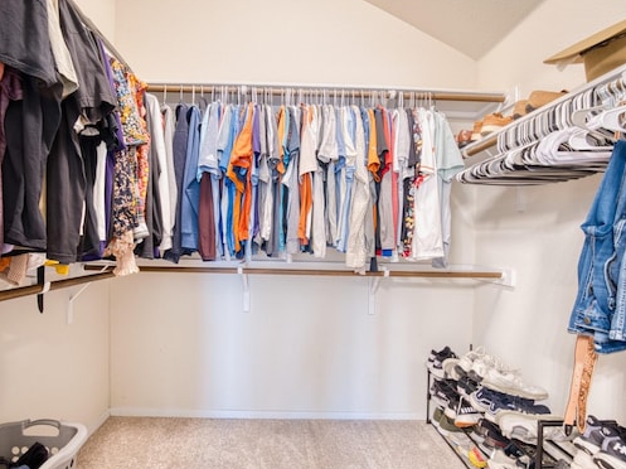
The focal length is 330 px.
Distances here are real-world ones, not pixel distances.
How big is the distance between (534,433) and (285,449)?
45.1 inches

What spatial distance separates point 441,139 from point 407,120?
0.64ft

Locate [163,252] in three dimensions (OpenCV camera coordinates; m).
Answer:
(-0.71, 0.09, 1.50)

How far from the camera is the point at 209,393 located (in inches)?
79.2

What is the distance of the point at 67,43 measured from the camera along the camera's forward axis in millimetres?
849

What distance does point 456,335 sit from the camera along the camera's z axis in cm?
217

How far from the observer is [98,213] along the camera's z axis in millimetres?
1029

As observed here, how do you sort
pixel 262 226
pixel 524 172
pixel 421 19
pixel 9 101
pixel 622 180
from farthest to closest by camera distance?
1. pixel 421 19
2. pixel 262 226
3. pixel 524 172
4. pixel 622 180
5. pixel 9 101

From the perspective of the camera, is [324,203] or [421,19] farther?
[421,19]

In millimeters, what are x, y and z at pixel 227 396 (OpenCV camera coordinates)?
(-551, 1026, 2020)

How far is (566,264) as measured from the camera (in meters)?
1.48

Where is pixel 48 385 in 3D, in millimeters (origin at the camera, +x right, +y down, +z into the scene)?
(-1228, 697, 1419)

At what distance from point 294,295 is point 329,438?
0.83m

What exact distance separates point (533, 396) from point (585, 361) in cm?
56

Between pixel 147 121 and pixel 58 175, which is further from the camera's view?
pixel 147 121

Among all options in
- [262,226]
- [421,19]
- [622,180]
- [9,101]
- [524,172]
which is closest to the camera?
[9,101]

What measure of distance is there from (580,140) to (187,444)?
2.13 m

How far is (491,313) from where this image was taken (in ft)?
6.50

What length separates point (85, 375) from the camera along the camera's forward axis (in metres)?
1.70

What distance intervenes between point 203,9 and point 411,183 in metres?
1.67

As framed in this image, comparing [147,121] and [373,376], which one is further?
[373,376]

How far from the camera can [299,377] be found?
2.07 meters

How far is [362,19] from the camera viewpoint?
2122 mm
